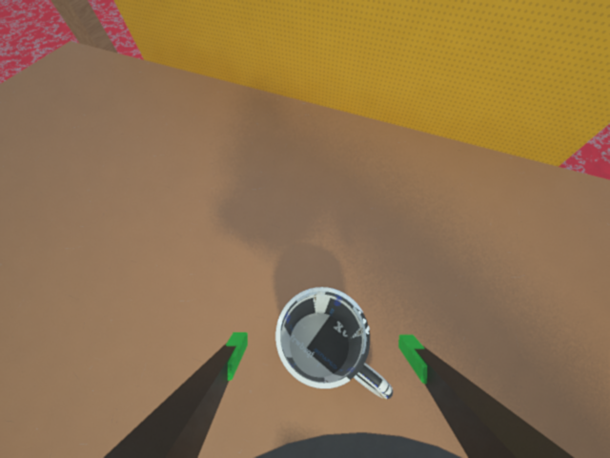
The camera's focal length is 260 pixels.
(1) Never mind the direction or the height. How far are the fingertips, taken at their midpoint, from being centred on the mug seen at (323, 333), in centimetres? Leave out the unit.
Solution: 1.1
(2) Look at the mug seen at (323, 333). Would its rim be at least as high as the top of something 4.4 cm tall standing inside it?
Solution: yes
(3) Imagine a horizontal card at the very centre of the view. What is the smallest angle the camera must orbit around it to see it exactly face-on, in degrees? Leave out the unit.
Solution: 30
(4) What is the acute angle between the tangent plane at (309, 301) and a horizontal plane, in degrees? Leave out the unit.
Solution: 87
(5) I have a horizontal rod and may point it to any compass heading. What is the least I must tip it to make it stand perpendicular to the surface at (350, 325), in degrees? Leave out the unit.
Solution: 4
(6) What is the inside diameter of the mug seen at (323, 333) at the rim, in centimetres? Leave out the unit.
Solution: 6.7
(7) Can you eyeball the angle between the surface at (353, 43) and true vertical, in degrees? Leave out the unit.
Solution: 0
